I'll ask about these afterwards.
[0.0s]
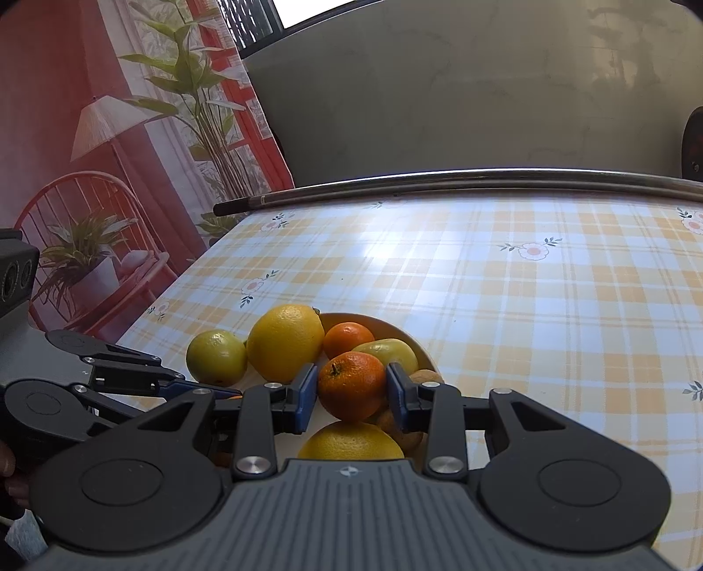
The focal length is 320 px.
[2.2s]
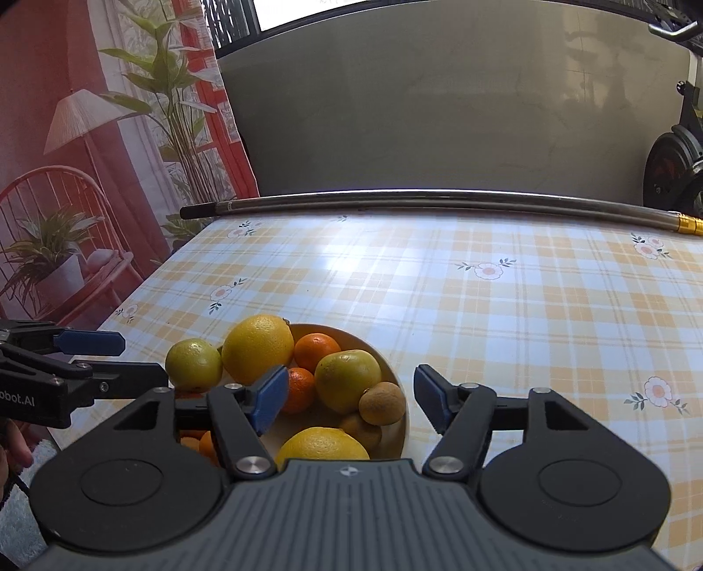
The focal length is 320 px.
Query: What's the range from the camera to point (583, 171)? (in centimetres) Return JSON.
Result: {"result_cm": 108.8}
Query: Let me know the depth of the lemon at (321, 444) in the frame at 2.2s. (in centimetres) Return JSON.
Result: {"result_cm": 15.9}
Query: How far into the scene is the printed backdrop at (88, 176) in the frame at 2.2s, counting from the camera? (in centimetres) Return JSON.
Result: {"result_cm": 58.8}
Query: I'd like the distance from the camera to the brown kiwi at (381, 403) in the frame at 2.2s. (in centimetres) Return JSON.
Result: {"result_cm": 18.6}
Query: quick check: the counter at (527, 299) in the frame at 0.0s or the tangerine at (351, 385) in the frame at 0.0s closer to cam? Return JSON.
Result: {"result": "tangerine"}
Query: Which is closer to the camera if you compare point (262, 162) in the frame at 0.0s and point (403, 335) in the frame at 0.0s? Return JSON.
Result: {"result": "point (403, 335) in the frame at 0.0s"}
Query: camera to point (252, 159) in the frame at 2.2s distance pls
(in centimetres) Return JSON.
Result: {"result_cm": 167.6}
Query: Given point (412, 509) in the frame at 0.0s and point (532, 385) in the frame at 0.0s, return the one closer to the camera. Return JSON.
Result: {"result": "point (412, 509) in the frame at 0.0s"}
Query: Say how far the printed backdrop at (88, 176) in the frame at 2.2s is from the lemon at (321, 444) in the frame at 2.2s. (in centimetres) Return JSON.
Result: {"result_cm": 84.6}
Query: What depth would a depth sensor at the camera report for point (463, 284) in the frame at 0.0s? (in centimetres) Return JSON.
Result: {"result_cm": 28.1}
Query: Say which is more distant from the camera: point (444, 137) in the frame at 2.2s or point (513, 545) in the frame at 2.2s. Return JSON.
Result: {"result": "point (444, 137) in the frame at 2.2s"}
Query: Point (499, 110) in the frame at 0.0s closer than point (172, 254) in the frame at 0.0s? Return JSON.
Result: {"result": false}
